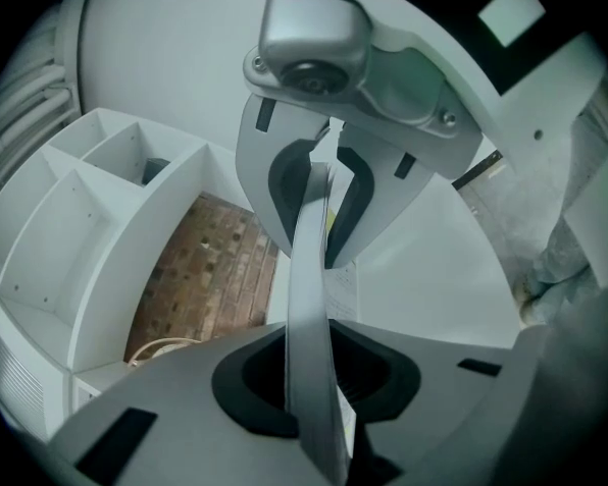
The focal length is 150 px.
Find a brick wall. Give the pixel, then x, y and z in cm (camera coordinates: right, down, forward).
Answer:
(210, 282), at (-34.4, 14.6, 51.1)

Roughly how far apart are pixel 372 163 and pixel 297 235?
58 mm

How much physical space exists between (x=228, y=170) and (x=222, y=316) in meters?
0.53

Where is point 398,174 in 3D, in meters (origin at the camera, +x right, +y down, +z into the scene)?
(0.051, -0.037, 0.072)

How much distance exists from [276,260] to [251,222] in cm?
22.2

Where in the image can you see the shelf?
(92, 221)

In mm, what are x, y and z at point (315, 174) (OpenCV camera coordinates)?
(9, -51, 110)

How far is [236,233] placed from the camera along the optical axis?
25.76 inches

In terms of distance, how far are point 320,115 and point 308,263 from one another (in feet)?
0.25

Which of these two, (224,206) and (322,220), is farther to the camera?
(224,206)

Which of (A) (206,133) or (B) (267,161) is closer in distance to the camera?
(B) (267,161)

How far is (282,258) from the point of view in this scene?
0.63 meters

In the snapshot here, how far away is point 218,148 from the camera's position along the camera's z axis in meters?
0.44

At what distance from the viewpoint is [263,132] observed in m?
0.07

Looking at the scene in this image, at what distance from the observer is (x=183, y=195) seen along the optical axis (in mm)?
432

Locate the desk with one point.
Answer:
[429, 290]

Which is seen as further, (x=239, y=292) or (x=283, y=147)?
(x=239, y=292)

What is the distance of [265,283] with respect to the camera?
0.63 m

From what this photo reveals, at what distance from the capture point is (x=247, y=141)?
0.251ft

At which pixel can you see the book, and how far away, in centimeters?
[310,342], 5.6 centimeters

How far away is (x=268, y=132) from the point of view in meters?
0.07
